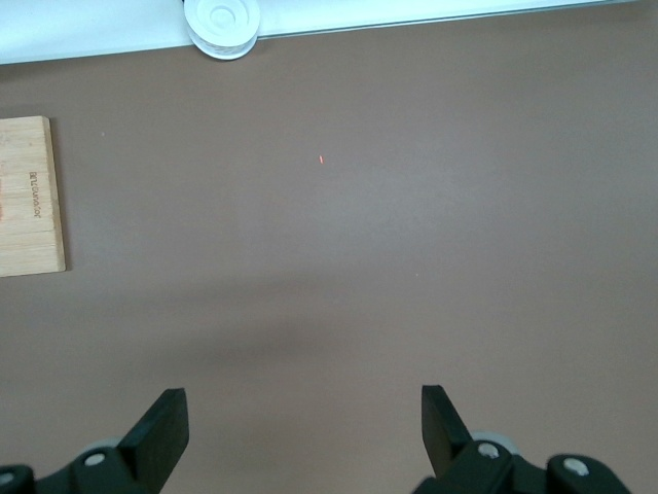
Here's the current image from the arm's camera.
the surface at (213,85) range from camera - 60 centimeters.
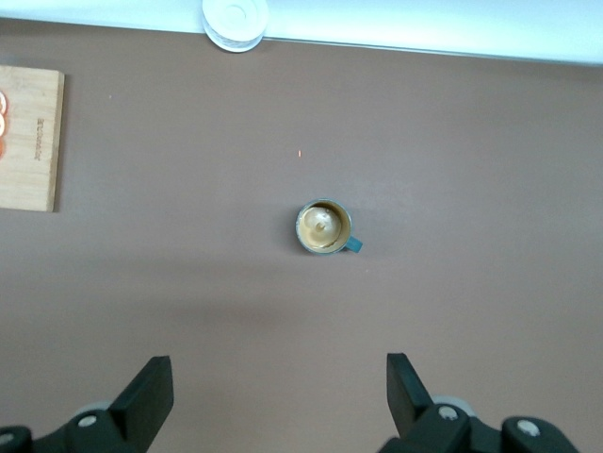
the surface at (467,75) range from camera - 62 centimeters.
